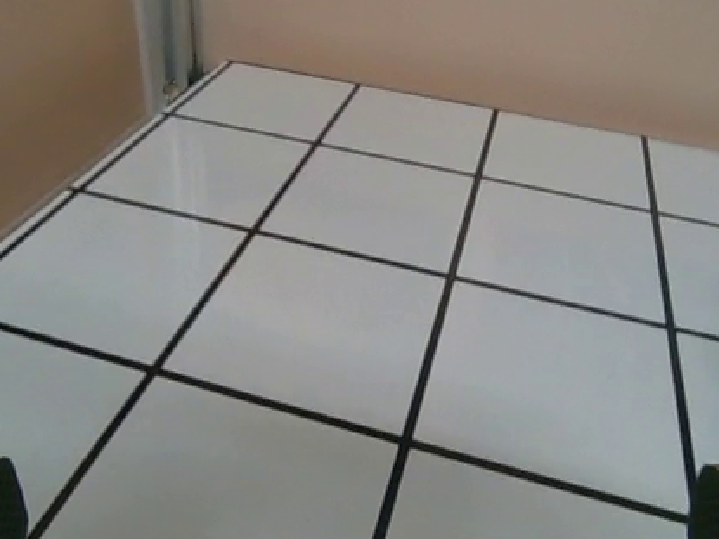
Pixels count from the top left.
<question>Identify the one closer to the camera: pixel x=33, y=28 or pixel x=283, y=527.</question>
<answer>Pixel x=283, y=527.</answer>
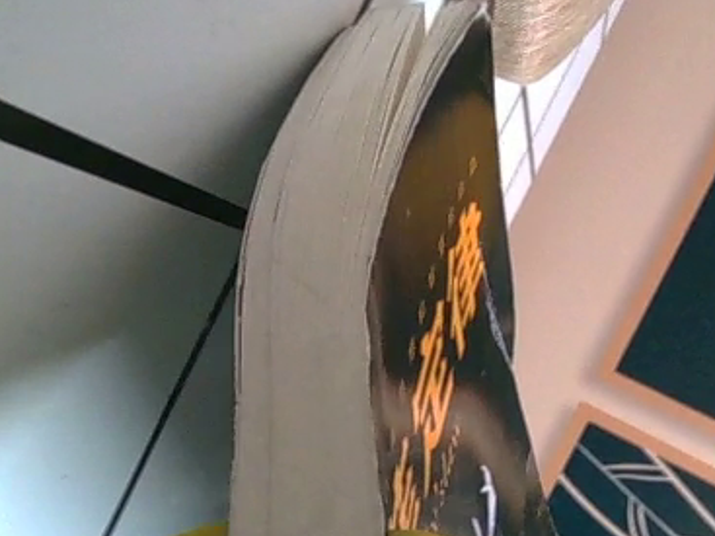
<question>Identify the one closer to the camera: pixel x=638, y=211 or pixel x=252, y=499.</question>
<answer>Pixel x=252, y=499.</answer>
